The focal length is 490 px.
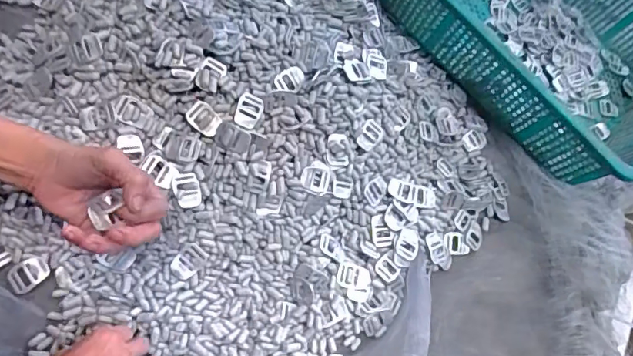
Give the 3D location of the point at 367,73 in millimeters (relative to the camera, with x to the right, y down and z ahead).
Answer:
(66, -135, 641)

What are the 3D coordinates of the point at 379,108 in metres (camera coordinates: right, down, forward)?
(0.082, -0.091, 0.649)

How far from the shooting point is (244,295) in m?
0.559

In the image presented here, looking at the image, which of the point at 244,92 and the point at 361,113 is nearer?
the point at 244,92

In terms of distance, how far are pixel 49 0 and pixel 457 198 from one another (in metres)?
0.584

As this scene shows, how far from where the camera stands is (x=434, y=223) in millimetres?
660

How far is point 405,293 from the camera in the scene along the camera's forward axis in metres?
0.607

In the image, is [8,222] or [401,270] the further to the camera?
[401,270]

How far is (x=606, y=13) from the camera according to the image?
0.884 meters

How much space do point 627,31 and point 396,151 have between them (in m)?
0.539

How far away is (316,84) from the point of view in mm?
601

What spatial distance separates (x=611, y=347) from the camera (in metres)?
0.626

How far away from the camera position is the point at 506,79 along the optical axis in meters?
0.712

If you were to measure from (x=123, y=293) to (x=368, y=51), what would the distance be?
423mm

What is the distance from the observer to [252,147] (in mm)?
561

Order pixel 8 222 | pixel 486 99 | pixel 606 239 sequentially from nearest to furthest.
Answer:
pixel 8 222 < pixel 606 239 < pixel 486 99

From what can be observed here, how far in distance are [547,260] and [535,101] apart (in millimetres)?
222

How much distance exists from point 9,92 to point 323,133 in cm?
35.3

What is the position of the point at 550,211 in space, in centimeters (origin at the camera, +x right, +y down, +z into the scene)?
(34.4, 4.9, 72.5)

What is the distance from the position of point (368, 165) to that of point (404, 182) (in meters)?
0.058

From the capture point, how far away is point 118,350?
44.8 centimetres

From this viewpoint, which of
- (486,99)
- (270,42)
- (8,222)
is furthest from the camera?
(486,99)
